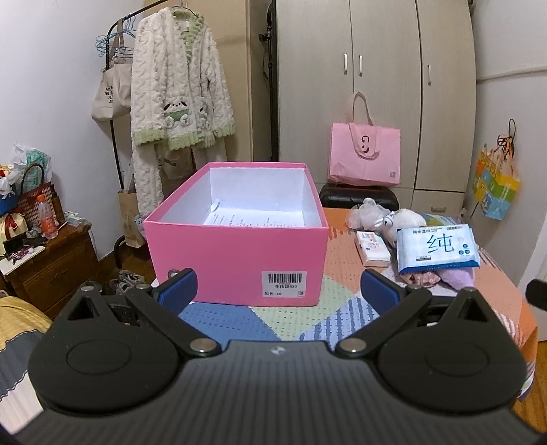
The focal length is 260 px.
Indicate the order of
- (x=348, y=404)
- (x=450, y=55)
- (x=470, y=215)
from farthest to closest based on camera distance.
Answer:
(x=470, y=215) → (x=450, y=55) → (x=348, y=404)

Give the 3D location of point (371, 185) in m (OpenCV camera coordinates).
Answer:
(0.424, -0.119, 1.087)

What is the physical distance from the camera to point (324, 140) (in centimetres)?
115.4

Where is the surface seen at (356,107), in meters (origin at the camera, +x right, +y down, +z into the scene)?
(0.367, -0.478, 1.070)

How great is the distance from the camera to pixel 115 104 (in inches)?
40.13

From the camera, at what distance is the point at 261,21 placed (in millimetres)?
1170

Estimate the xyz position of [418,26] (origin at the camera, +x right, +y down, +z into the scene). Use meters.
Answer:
(0.686, -0.892, 0.843)

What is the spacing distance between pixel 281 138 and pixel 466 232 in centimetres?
98.9

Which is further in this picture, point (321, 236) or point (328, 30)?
point (328, 30)

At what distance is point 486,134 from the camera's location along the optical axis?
893mm

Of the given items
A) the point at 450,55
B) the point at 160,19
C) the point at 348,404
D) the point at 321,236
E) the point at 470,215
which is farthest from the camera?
the point at 470,215

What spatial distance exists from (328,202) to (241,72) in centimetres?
79.7

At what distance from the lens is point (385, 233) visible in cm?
41.4

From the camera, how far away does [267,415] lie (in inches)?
1.50

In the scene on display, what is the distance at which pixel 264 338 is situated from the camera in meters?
0.25

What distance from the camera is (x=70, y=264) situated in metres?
0.75

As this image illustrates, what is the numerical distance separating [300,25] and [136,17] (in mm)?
881

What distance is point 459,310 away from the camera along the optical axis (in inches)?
2.71

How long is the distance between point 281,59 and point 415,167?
834 millimetres

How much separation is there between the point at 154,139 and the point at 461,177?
4.793 ft

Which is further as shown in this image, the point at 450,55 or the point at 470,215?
the point at 470,215

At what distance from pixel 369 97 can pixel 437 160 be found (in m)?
0.47
